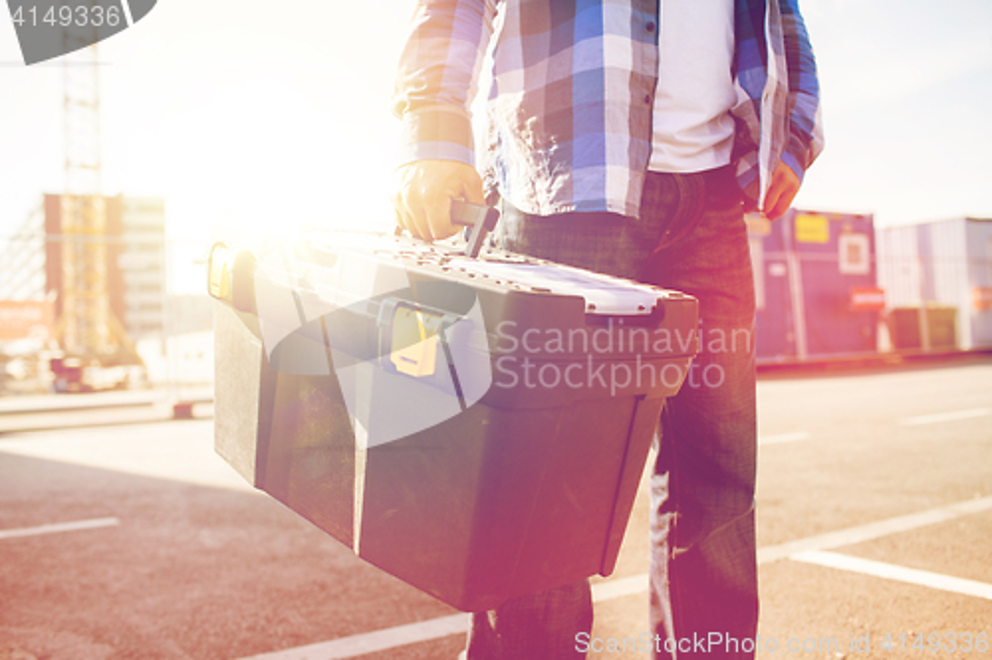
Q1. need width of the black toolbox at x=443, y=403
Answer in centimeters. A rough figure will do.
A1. Maybe 58 cm.

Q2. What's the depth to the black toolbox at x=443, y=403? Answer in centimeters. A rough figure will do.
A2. I'd estimate 109 cm.

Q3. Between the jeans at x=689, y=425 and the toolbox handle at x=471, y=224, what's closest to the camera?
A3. Should be the toolbox handle.

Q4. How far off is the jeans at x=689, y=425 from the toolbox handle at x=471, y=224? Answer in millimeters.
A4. The distance is about 584 mm.

